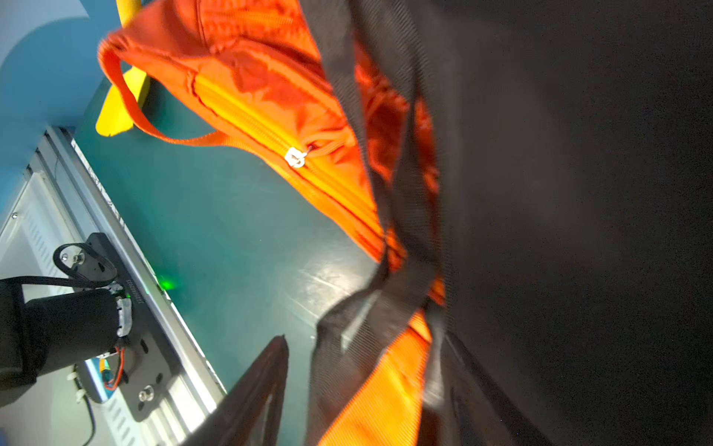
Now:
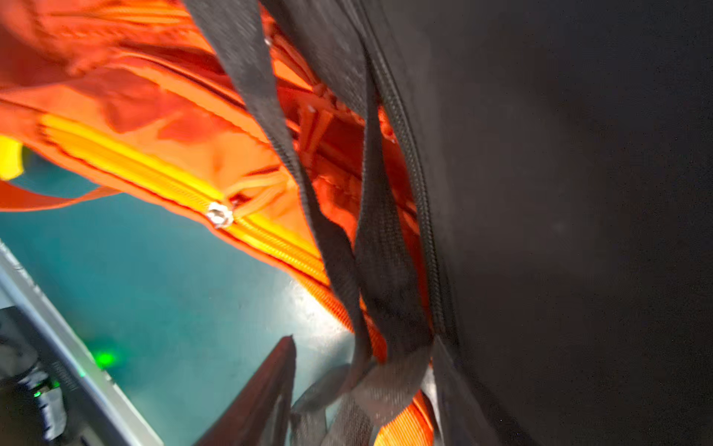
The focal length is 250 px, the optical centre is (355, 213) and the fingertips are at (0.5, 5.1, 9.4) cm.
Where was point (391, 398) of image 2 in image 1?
[398, 311]
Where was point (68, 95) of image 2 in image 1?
[214, 64]
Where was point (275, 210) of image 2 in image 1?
[334, 159]
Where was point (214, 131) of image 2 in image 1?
[300, 100]
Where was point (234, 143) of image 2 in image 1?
[312, 110]
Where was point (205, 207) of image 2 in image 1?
[285, 152]
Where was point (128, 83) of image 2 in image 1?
[249, 61]
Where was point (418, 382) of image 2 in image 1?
[420, 294]
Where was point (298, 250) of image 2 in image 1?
[346, 191]
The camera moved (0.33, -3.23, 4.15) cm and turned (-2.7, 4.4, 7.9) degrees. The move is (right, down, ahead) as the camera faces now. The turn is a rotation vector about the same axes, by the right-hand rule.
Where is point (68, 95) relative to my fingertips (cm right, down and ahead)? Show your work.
Same point in image 1: (214, 64)
Lens distortion: small
Corrected for the turn = (214, 64) rotated by (2.7, -4.4, -7.9) degrees = (161, 63)
Parallax in x = 161 - 68 = 93 px
Pixels from centre = 161 - 355 = -194 px
Depth = (focal length * move right - pixels from centre * move ahead) / parallax = (250 * 0.33 - (-194) * 4.15) / 93 = (82.5 - (-805.1)) / 93 = 887.6 / 93 = 9.5 cm
Right of the camera: about -10.9 cm
Down from the camera: about -4.2 cm
Offset = (right, down, depth) - fingertips = (-10.9, -4.2, 9.5) - (0.5, 5.1, 9.4) = (-11.4, -9.3, 0.1) cm
Would the fingertips close on that exact spot? no
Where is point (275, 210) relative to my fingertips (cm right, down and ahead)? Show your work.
Same point in image 1: (334, 159)
Lens distortion: small, but non-square pixels can throw off triangulation
Estimated depth: about 10.4 cm
Right of the camera = (x - centre x) * depth / focal length = (275 - 355) * 10.4 / 250 = -3.3 cm
Down from the camera = (y - centre y) * depth / focal length = (210 - 213) * 10.4 / 250 = -0.1 cm
Offset = (right, down, depth) - fingertips = (-3.3, -0.1, 10.4) - (0.5, 5.1, 9.4) = (-3.8, -5.2, 1.0) cm
Would the fingertips close on that exact spot? no
